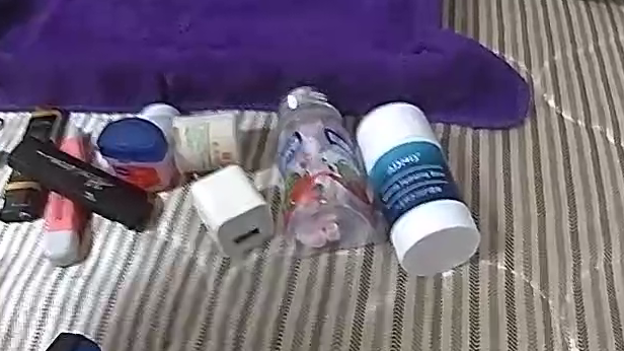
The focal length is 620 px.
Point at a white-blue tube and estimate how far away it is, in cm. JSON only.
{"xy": [416, 187], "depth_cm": 26.0}
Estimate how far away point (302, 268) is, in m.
0.273
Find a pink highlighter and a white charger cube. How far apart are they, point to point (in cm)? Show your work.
Pink highlighter: at (64, 217), depth ≈ 27.8 cm
White charger cube: at (234, 222), depth ≈ 26.4 cm
Gap in the image plane ≈ 9.1 cm
Depth gap = 27.8 - 26.4 = 1.4 cm
Distance = sqrt(gap in the image plane^2 + depth gap^2) = sqrt(9.1^2 + 1.4^2) = 9.2 cm
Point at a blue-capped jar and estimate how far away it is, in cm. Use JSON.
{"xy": [138, 153], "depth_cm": 28.1}
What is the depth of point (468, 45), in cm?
31.2
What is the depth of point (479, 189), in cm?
30.1
